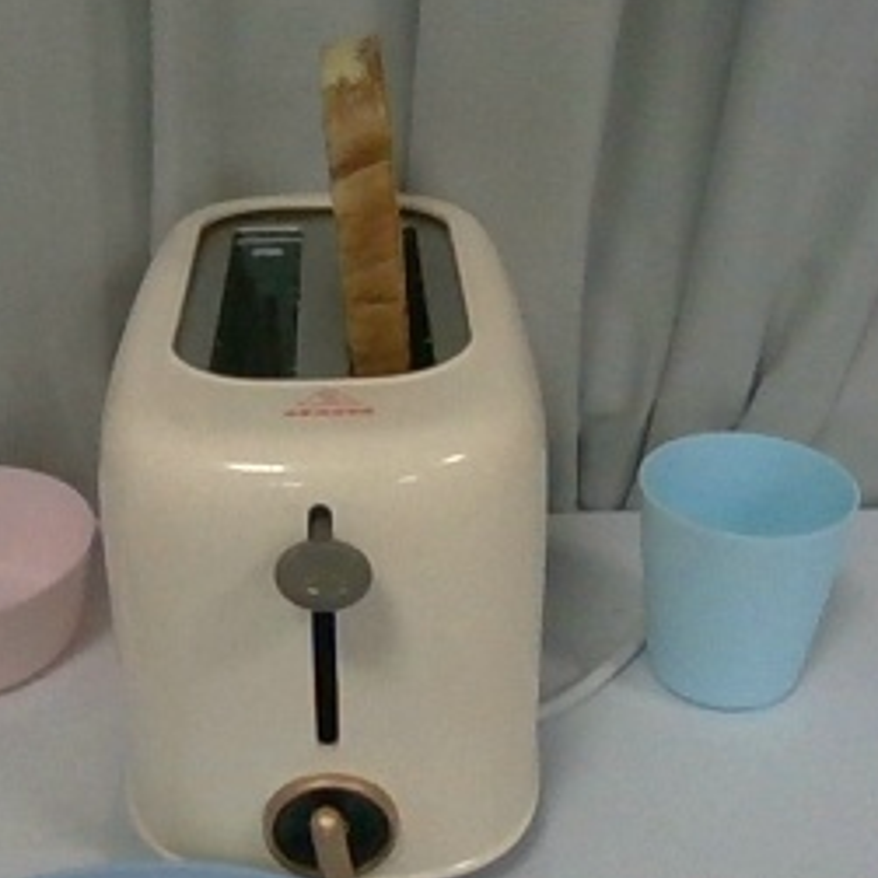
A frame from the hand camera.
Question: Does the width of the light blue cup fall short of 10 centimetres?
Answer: Yes

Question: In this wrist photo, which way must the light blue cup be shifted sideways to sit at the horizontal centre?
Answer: left

